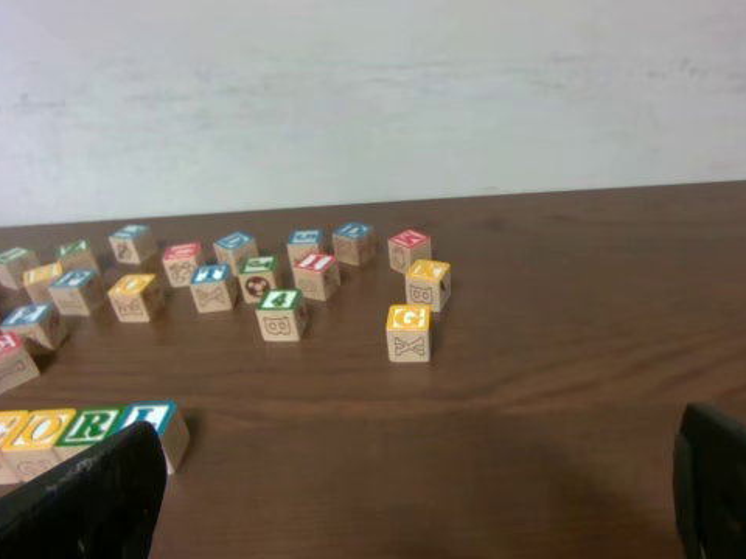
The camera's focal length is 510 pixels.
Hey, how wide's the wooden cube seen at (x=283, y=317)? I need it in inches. That'd be about 1.5 inches.
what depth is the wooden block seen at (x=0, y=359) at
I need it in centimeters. That's 35.3 centimeters.
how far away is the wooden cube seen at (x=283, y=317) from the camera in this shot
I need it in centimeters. The wooden cube seen at (x=283, y=317) sits about 38.6 centimeters away.
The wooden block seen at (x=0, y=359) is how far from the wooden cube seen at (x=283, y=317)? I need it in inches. Approximately 7.8 inches.
